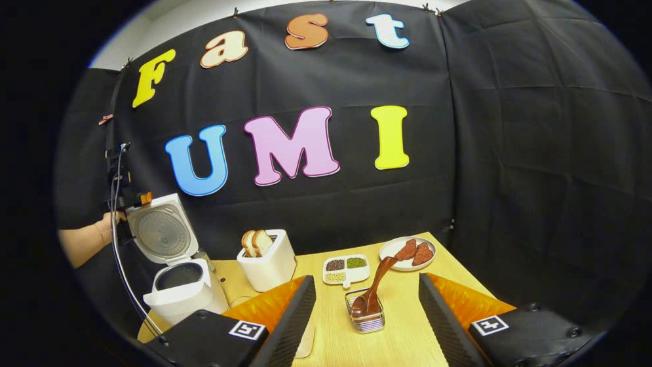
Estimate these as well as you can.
larger camera distance point [300, 36] or point [517, 82]: point [300, 36]
distance from camera to point [280, 249]: 65 cm
estimated depth of point [285, 166]: 86 cm
point [198, 269] depth estimate: 52 cm
Distance (point [198, 269], point [351, 182]): 71 cm
depth of point [351, 182]: 89 cm
